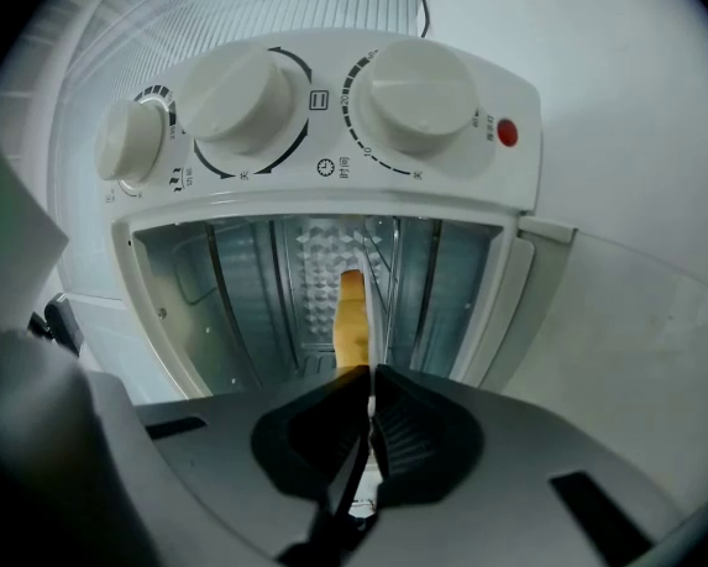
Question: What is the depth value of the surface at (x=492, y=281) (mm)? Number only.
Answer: 91

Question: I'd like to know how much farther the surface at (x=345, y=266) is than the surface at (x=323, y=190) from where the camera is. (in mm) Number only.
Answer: 291

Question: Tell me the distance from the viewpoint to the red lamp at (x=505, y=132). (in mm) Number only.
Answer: 52

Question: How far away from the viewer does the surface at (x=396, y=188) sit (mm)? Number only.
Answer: 65

